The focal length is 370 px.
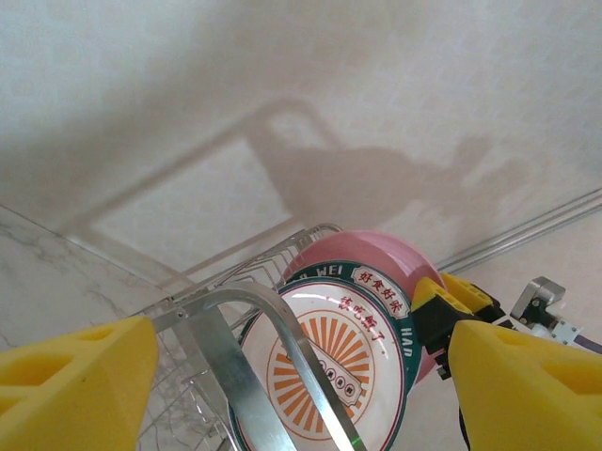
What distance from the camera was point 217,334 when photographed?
262mm

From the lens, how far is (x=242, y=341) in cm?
29.7

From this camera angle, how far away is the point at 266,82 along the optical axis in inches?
18.54

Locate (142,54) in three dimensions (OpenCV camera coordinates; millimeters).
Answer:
(-181, -195, 420)

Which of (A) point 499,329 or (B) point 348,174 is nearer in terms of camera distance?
(A) point 499,329

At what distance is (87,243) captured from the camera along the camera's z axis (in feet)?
2.076

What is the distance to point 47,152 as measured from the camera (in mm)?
490

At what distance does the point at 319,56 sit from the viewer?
45.9 centimetres

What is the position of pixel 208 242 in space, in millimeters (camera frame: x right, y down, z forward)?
(-171, 36, 691)

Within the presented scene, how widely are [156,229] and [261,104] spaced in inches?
11.73

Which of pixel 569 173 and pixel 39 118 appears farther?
pixel 569 173

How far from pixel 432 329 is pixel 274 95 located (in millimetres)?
343

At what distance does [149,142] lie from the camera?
0.506 metres

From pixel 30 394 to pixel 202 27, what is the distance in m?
0.435

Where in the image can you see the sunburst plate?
(329,367)

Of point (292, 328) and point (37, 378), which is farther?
point (292, 328)

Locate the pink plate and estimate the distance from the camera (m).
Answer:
(376,255), 0.412 m

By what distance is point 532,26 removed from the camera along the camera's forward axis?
47.8cm

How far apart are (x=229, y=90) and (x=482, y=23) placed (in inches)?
13.07
